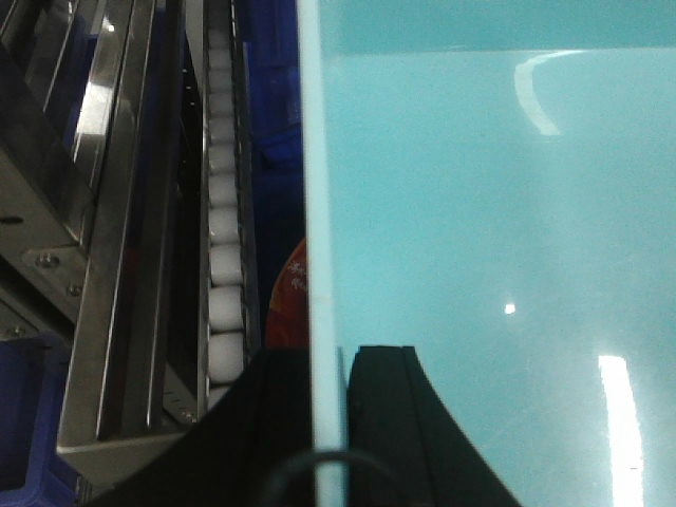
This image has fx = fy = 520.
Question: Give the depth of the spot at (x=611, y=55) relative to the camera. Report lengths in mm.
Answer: 218

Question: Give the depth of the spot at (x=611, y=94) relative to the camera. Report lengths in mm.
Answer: 213

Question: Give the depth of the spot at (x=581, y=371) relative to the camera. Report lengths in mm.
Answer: 187

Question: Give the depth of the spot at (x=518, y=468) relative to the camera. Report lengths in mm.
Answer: 176

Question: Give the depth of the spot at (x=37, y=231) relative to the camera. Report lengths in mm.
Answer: 323

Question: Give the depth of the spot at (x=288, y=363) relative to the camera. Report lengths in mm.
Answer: 95

